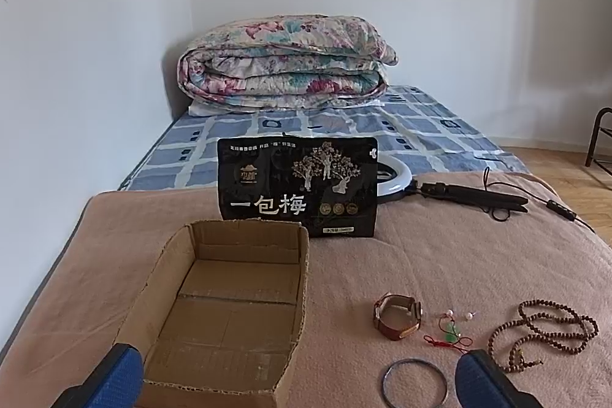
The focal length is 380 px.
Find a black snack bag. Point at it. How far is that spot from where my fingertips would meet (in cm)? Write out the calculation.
Where the fingertips would meet: pixel (294, 339), depth ≈ 13.1 cm
Black snack bag: pixel (297, 186), depth ≈ 55.2 cm
Ahead = object depth - fingertip depth = 55.2 - 13.1 = 42.1 cm
Right of the fingertips ≈ 0.3 cm
Down from the fingertips ≈ -11.6 cm
Distance = √(ahead² + right² + down²) = √(42.1² + 0.3² + (-11.6)²) = 43.7 cm
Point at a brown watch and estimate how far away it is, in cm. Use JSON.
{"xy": [397, 315], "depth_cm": 43.3}
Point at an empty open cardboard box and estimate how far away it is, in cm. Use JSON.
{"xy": [227, 320], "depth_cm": 43.2}
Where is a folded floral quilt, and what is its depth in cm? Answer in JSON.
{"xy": [285, 62], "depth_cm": 116.7}
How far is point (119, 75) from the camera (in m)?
0.789
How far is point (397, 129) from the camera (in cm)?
106.5
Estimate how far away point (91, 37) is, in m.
0.626
